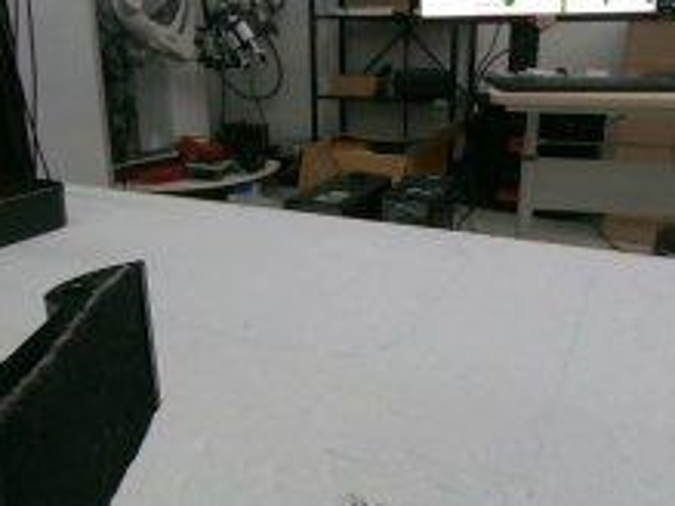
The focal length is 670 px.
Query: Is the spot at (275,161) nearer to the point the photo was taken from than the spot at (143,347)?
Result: no
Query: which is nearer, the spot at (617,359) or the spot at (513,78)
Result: the spot at (617,359)
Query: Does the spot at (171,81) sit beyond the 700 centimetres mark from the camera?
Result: no
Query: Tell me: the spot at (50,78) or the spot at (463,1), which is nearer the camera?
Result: the spot at (463,1)
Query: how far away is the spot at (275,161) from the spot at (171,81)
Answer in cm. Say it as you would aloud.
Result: sixty-six centimetres
